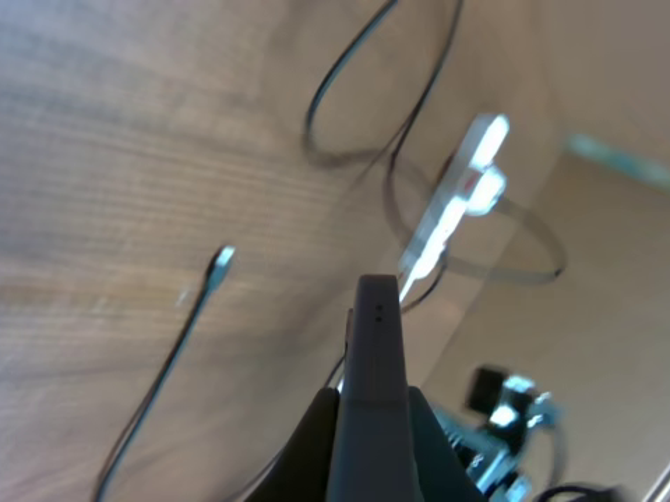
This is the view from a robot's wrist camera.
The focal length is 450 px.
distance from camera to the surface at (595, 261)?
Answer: Roughly 84.1 cm
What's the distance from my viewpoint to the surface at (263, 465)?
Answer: Roughly 56.5 cm
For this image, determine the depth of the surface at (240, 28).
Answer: Roughly 25.5 cm
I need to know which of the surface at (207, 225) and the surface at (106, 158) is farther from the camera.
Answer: The surface at (207, 225)
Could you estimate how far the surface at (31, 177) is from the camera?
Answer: Roughly 21.6 cm
